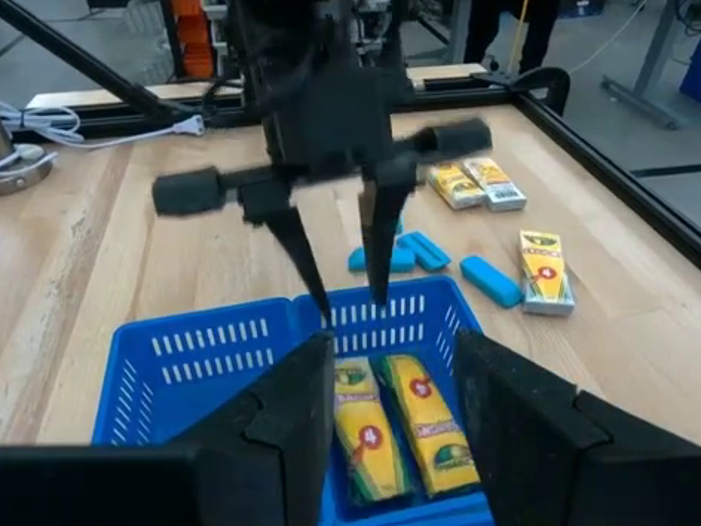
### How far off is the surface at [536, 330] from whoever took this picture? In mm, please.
Roughly 374 mm.

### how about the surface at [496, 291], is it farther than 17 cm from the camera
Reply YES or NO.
YES.

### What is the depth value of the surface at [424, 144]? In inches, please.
10 in.

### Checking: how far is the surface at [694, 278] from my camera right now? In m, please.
Its depth is about 0.42 m.

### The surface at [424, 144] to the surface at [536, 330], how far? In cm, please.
Roughly 19 cm in a straight line.

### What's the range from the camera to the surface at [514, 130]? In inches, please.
Estimated at 26 in.

